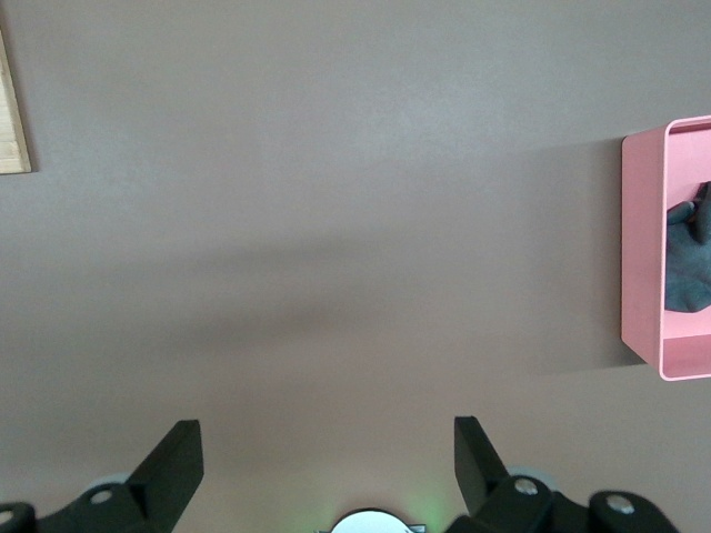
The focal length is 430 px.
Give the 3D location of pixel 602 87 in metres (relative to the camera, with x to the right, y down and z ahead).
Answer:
(0.325, -0.241, 0.567)

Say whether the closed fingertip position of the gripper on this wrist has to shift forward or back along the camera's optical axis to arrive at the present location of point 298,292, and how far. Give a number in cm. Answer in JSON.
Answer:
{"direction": "forward", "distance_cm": 47.0}

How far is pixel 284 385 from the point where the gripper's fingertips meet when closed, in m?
0.528

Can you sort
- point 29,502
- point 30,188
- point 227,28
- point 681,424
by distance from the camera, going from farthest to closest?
point 29,502
point 681,424
point 30,188
point 227,28

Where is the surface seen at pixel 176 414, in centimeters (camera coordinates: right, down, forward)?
(-29.0, 23.3, 68.0)

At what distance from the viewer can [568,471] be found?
0.692 m

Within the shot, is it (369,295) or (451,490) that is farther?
(451,490)

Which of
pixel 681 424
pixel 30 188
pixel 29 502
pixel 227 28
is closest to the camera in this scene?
pixel 227 28

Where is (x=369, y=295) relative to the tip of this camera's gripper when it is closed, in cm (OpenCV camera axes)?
(2.7, -1.9, 47.0)

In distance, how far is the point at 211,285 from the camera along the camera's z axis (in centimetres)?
63.3

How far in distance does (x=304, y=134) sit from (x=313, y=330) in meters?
0.282

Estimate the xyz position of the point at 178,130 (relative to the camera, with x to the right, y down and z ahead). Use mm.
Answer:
(-247, -189, 587)

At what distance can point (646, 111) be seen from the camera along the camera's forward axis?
0.572 meters

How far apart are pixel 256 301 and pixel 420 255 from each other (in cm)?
25.1

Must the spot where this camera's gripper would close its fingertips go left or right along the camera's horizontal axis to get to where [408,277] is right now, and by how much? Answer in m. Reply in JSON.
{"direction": "right", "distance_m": 0.083}

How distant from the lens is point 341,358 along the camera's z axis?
2.150 ft

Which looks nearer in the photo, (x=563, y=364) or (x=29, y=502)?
(x=563, y=364)

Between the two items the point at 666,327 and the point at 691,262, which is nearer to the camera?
the point at 691,262

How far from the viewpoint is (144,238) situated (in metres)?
0.620

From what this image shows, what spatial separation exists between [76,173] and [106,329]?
232mm

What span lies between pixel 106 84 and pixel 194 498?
2.133ft

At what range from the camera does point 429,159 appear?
591 millimetres

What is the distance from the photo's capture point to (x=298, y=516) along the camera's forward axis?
0.719 metres

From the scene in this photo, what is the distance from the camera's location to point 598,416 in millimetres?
670

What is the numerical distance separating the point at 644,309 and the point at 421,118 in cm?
39.4

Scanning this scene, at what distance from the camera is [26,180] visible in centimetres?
60.4

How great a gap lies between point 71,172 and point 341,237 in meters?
0.391
